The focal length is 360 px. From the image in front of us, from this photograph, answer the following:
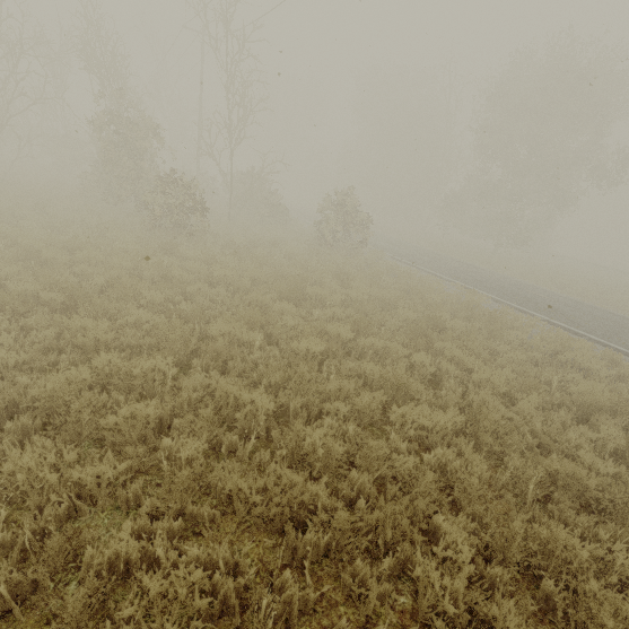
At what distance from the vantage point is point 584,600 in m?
3.03

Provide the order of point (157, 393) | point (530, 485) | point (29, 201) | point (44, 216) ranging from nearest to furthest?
point (530, 485) → point (157, 393) → point (44, 216) → point (29, 201)

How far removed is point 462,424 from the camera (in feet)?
18.8

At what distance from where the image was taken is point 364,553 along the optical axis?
3.57 metres

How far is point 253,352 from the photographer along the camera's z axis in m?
6.91

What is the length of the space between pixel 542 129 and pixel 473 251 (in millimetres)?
9664

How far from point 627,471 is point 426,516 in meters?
4.06

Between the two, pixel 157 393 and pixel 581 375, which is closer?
pixel 157 393

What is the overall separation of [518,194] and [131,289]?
28545 mm

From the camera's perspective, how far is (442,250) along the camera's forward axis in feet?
97.0

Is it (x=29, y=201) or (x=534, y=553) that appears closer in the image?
(x=534, y=553)

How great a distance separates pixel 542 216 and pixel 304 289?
3319 cm

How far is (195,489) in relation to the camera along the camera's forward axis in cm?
375

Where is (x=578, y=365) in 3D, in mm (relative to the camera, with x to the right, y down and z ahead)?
(7087, 1362, 9377)

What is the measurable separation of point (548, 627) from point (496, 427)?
8.22 ft

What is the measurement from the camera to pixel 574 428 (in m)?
6.32

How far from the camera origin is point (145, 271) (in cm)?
958

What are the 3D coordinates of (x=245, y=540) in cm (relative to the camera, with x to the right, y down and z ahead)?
(-68, 226, 360)

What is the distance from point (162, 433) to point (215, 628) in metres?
2.63

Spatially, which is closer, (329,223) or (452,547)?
(452,547)

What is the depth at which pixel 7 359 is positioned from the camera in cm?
503

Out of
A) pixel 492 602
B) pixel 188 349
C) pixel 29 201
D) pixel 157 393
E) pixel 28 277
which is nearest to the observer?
pixel 492 602

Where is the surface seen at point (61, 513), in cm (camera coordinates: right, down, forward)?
(-232, 183, 339)
